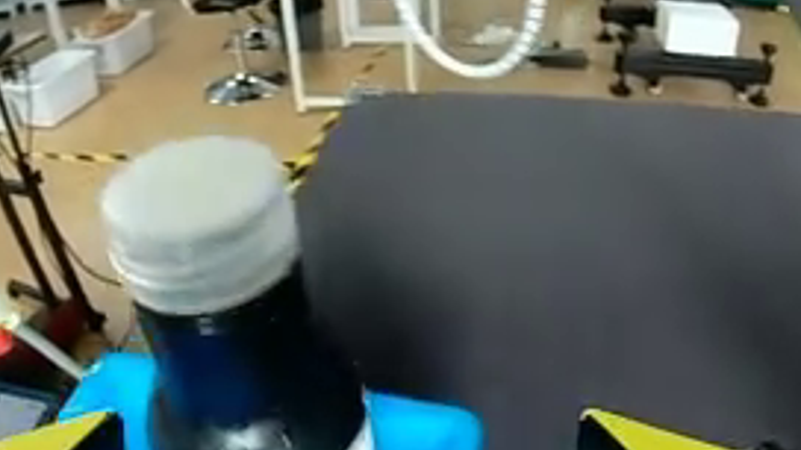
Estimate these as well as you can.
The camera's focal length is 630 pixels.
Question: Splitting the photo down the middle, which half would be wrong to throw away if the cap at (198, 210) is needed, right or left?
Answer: left

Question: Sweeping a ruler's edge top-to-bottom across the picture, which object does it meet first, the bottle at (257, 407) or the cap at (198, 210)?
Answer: the cap

